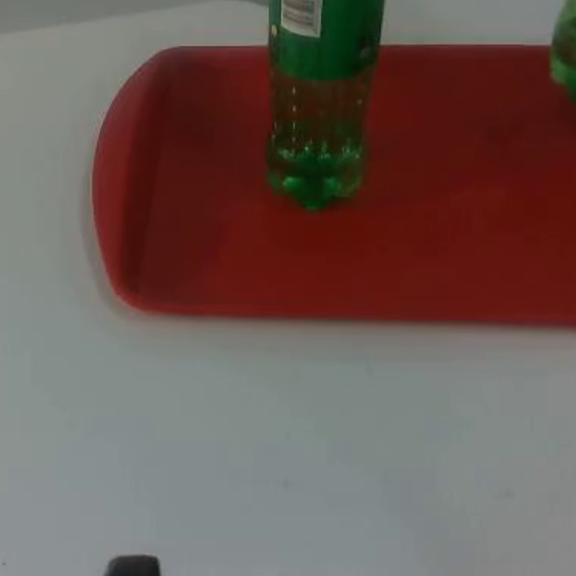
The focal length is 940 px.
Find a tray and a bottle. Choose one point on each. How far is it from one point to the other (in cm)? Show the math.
Tray: pixel (512, 205), depth ≈ 57.1 cm
Bottle: pixel (324, 17), depth ≈ 47.6 cm
Difference in the image plane ≈ 14.9 cm
Depth difference = 57.1 − 47.6 = 9.5 cm
Total distance = √(difference in the image plane² + depth difference²) = √(14.9² + 9.5²) = 17.7 cm
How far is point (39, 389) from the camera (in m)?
0.500
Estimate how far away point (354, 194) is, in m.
0.581
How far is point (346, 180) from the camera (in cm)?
56.8
